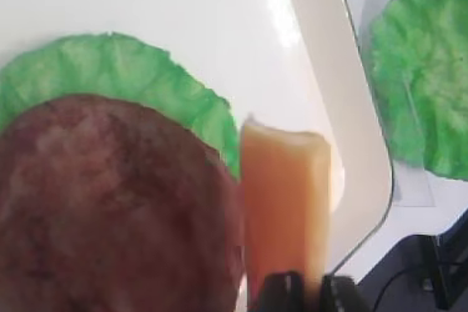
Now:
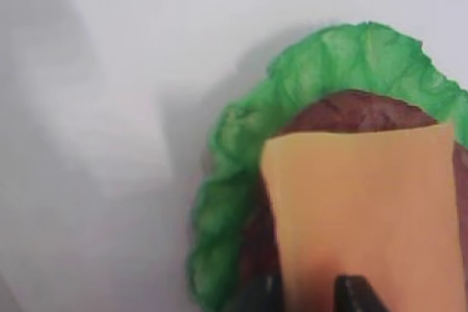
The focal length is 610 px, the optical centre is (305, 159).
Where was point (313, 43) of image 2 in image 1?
[50, 51]
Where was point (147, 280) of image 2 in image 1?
out of view
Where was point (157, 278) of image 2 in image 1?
out of view
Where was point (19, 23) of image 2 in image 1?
out of view
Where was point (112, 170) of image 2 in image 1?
out of view
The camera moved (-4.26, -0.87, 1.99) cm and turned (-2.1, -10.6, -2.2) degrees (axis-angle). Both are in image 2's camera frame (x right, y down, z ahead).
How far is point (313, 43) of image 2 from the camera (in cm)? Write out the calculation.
In image 1: (50, 51)
Lens distortion: small
Without the rotation = (50, 51) rotated by (2.1, 10.6, 2.2) degrees = (177, 27)
Parallax in x = 177 - 313 = -136 px
Pixels from centre = 177 - 305 = -128 px
Depth = (focal length * move right - pixels from centre * move ahead) / parallax = (610 * (-4.26) - (-128) * 1.99) / (-136) = (-2598.6 - (-254.72)) / (-136) = -2343.88 / (-136) = 17.2 cm
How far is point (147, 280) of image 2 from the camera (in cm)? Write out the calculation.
In image 1: out of view, so can't triangulate
Estimated depth ≈ 17.2 cm
